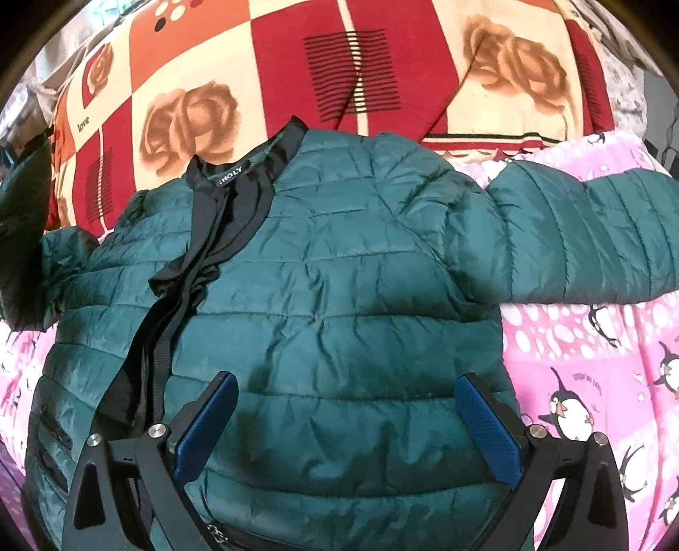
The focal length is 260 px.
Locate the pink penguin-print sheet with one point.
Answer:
[594,360]

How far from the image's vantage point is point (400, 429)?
0.349ft

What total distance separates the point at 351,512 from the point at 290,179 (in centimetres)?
28.2

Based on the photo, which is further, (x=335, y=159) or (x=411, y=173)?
(x=335, y=159)

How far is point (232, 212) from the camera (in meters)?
0.226

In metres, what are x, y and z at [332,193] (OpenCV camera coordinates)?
(-0.009, -0.100, 0.230)

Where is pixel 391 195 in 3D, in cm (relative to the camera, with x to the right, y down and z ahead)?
(4.3, -9.1, 21.1)

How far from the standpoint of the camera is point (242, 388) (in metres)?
0.125

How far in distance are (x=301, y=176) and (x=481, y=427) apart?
26.4 centimetres

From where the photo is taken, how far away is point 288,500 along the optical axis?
8.9 centimetres

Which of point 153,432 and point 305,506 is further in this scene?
point 305,506

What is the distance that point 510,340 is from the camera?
147 millimetres

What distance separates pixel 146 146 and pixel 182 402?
42.4cm

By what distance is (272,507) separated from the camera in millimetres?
86

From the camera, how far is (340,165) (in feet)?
0.799

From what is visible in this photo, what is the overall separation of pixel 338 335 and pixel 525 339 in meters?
0.129

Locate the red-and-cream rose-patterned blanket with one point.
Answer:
(382, 64)

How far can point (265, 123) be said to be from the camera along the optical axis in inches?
10.76

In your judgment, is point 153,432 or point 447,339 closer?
point 153,432
